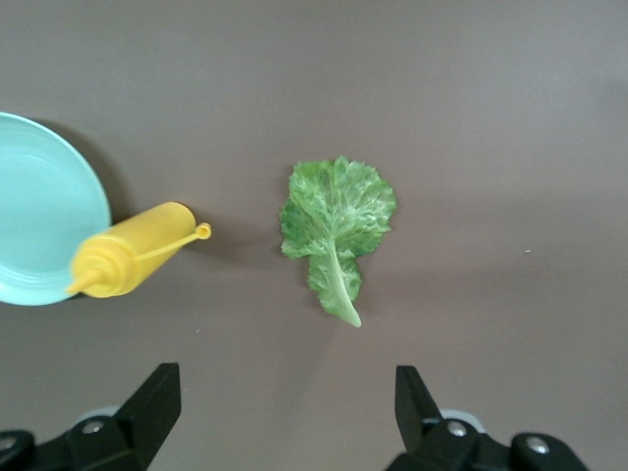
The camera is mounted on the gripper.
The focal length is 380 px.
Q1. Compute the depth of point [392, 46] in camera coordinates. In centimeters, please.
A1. 35.9 cm

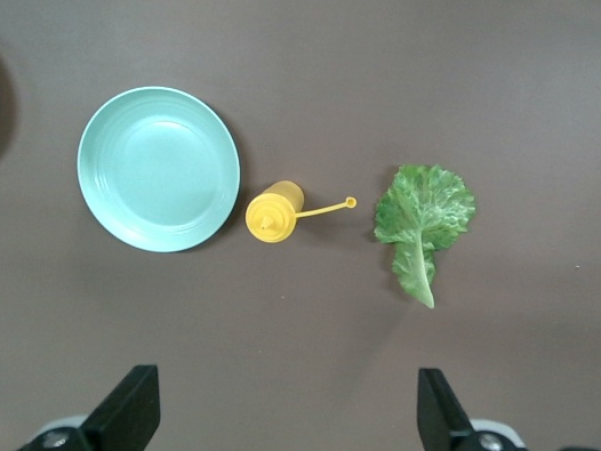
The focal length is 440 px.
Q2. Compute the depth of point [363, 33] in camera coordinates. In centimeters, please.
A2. 51.6 cm

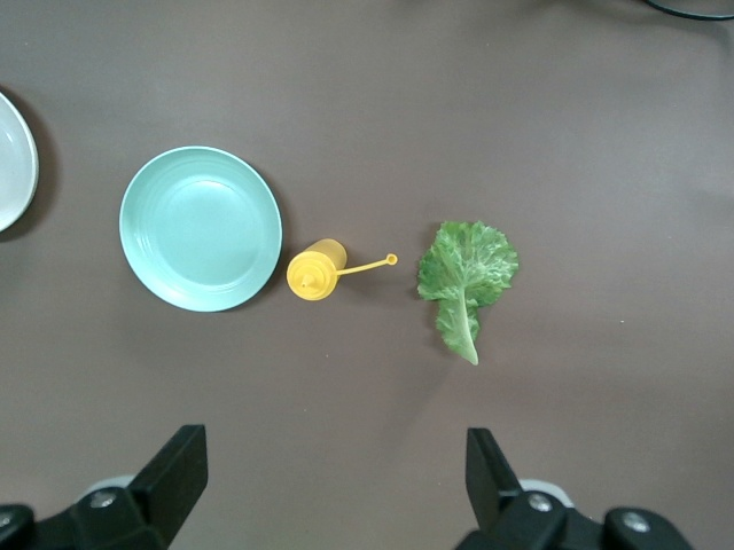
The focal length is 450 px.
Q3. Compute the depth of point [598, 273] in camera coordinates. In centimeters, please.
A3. 55.4 cm

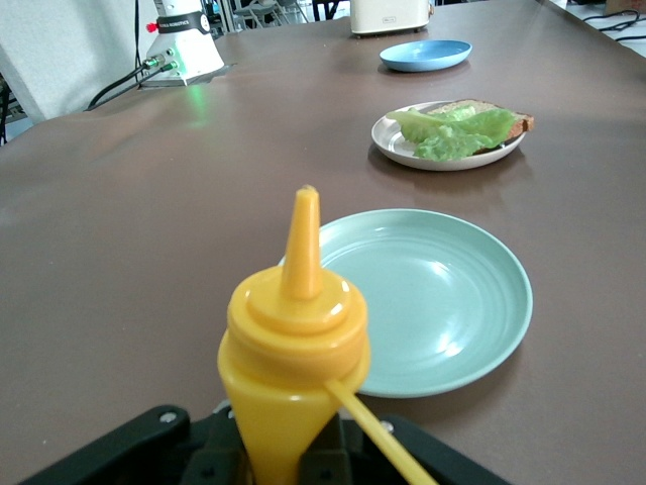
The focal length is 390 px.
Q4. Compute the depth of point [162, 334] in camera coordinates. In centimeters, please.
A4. 32.8 cm

